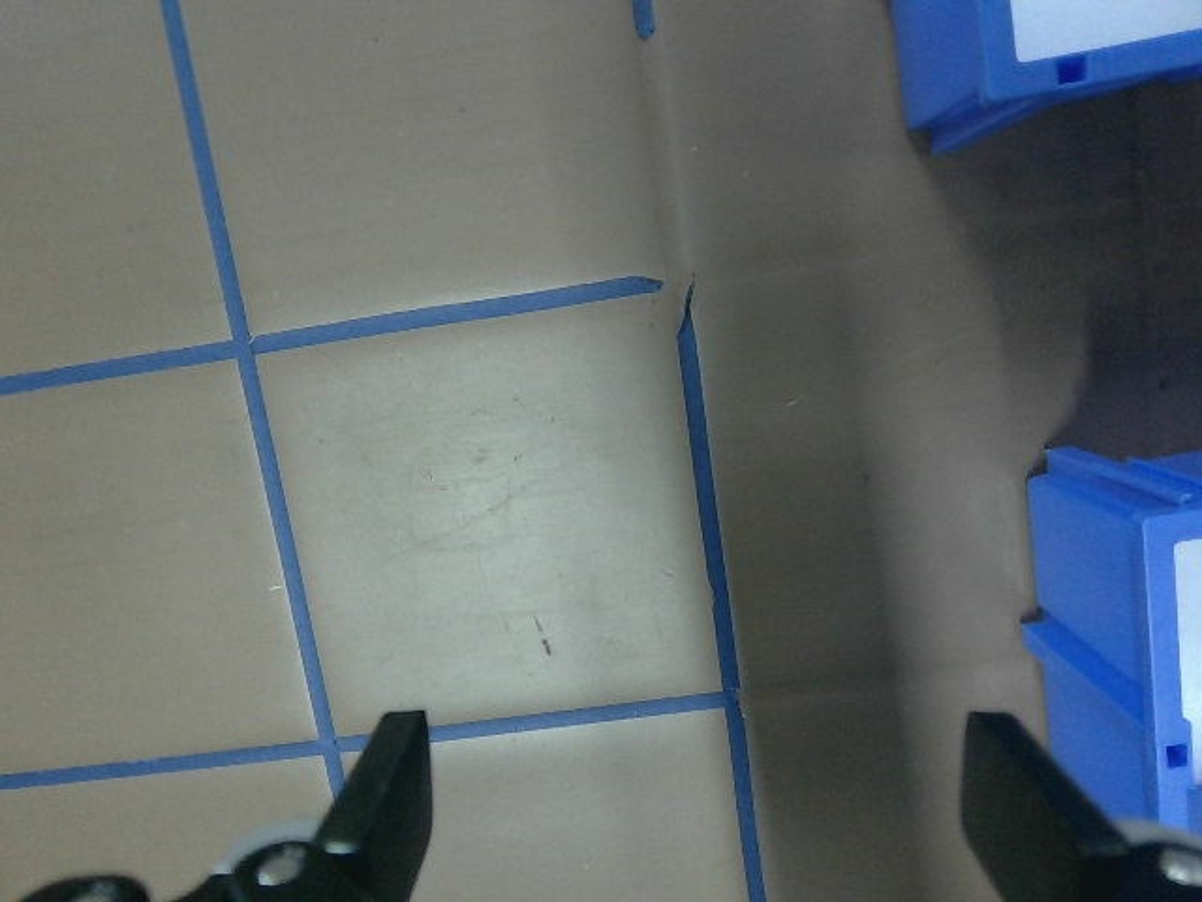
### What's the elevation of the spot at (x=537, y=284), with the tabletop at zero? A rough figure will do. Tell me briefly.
The spot at (x=537, y=284) is 0 centimeters above the tabletop.

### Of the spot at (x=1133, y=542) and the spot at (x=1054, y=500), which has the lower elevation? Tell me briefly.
The one that's lower is the spot at (x=1054, y=500).

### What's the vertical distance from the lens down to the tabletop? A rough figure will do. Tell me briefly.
The lens's height over the tabletop is 47 centimeters.

